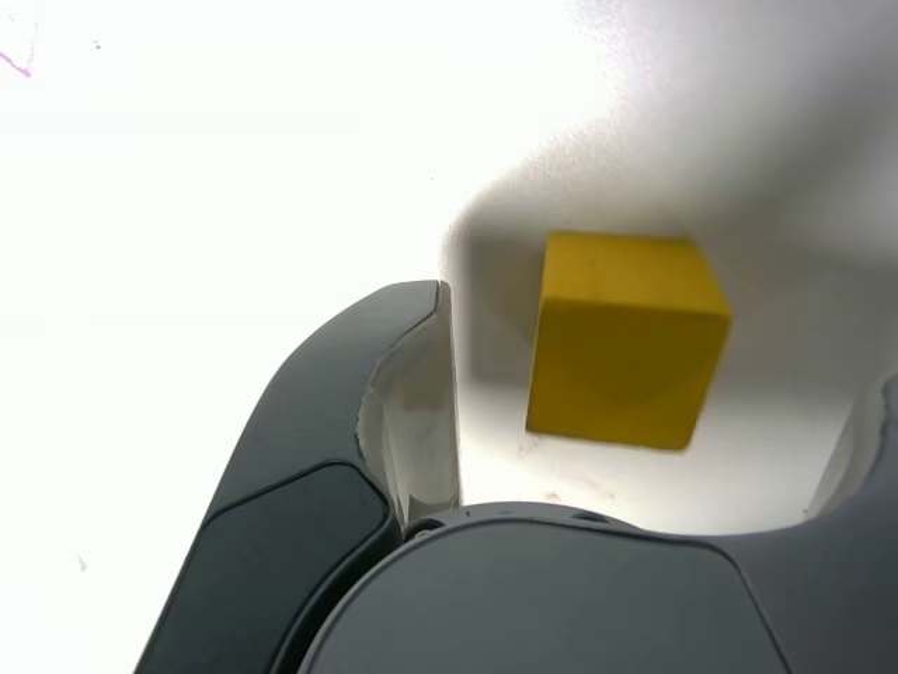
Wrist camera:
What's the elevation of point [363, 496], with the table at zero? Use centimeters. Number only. 10.2
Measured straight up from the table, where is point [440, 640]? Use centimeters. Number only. 12.0
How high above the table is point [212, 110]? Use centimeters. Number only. 0.0
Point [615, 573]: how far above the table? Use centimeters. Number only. 11.1
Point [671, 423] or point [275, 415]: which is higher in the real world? point [275, 415]
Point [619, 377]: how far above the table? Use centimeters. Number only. 4.0
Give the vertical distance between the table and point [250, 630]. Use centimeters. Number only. 12.0
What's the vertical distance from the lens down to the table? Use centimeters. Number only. 14.7
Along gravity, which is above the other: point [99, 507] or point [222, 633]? point [222, 633]
